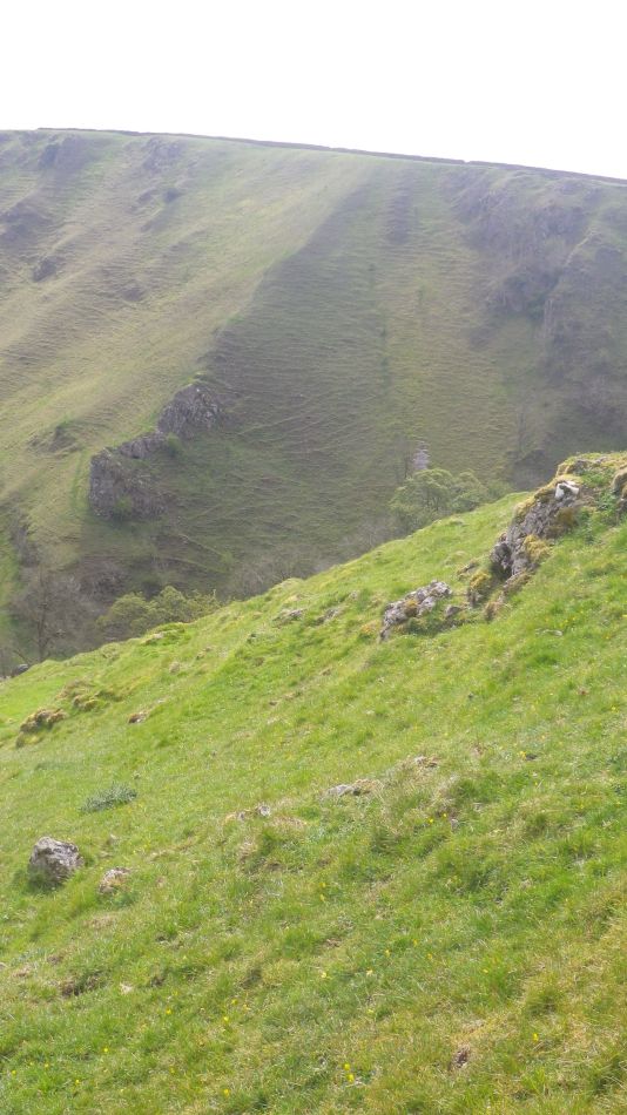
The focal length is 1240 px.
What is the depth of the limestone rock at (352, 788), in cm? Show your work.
Opposite edges: (326, 793), (377, 785)
Real size ≈ 38.1 cm
Size in the image = √((377 - 326)² + (793 - 785)²) = 52 px
Depth = focal length × real size / size in the image = 1240 × 38.1 / 52 = 908.5 cm
